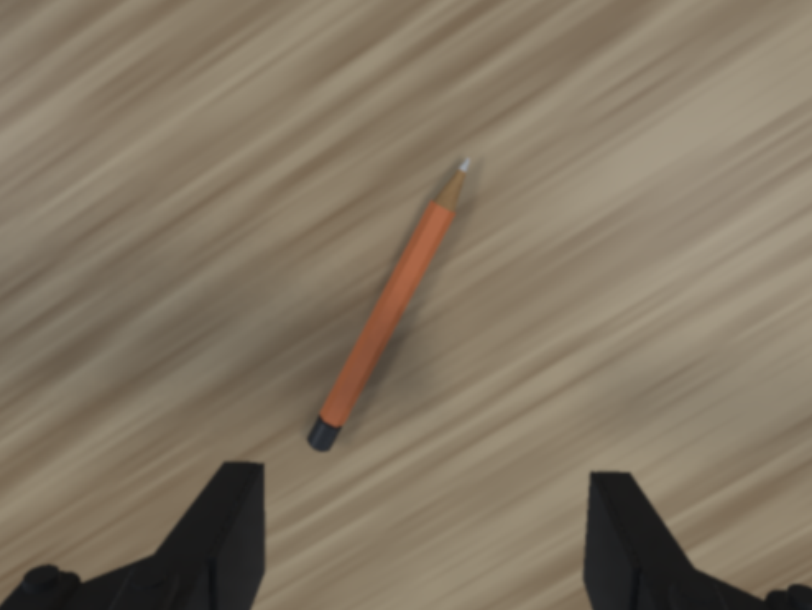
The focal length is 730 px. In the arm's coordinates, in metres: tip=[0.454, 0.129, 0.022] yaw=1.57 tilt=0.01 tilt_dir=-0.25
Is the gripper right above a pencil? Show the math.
Pencil: pixel (387, 313)
Going straight down, the gripper lands at: (430, 373)
Gap right in the picture: about -0.013 m
Gap up in the picture: about 0.021 m
Picture right, in the arm's axes = (cos(yaw), sin(yaw)) = (cos(1.57), sin(1.57)) = (0.001, 1.000)
Picture up, in the arm's axes = (-sin(yaw), cos(yaw)) = (-1.000, 0.001)
Move = gap right * picture right + gap up * picture up = -0.013 * (0.001, 1.000) + 0.021 * (-1.000, 0.001) = (-0.021, -0.013) m
Target = tip + move = (0.454, 0.129) + (-0.021, -0.013) = (0.433, 0.116) m
Distance to move = sqrt((-0.021)^2 + (-0.013)^2) = 0.025 m
Lined up (within 0.02 m)? 0.025 >= 0.02, so no
